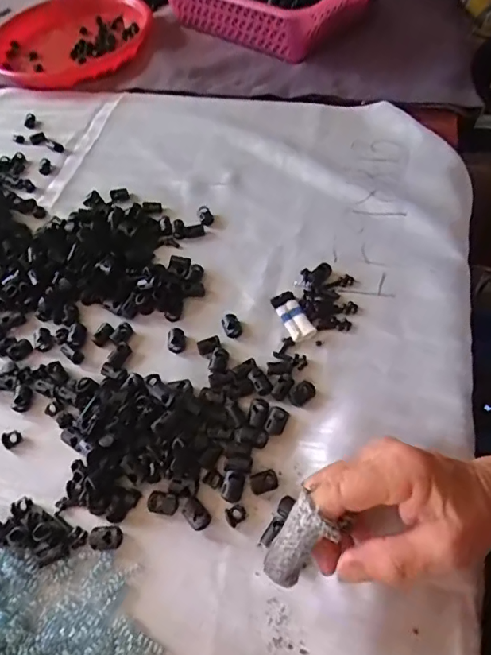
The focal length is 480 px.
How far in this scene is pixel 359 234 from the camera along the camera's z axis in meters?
0.45

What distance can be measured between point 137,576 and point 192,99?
515 millimetres

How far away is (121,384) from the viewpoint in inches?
14.64

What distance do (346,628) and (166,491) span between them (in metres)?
0.14

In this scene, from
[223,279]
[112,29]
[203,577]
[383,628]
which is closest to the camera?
[383,628]

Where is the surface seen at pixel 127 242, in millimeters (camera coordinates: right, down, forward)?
(-111, -81, 450)

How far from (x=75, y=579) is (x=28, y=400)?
5.49 inches

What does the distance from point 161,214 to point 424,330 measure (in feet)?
0.90

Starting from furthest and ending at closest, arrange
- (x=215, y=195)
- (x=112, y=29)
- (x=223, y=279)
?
(x=112, y=29) > (x=215, y=195) > (x=223, y=279)

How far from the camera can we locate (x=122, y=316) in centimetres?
41.5

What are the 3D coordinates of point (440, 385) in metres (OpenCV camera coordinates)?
(0.142, 0.042, 0.354)

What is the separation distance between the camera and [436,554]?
0.778 feet

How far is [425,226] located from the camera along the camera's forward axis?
43.3 cm

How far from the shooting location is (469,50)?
1.691 ft

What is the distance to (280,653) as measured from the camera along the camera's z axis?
279 mm

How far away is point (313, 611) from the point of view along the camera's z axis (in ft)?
0.94

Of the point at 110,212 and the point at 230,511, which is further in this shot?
the point at 110,212

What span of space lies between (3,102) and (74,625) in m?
0.62

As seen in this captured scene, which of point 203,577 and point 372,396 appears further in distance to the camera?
point 372,396

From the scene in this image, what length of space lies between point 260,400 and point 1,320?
0.24 meters

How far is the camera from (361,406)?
352 millimetres

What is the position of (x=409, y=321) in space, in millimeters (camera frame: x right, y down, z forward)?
(132, -5, 388)

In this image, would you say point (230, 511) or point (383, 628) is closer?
point (383, 628)
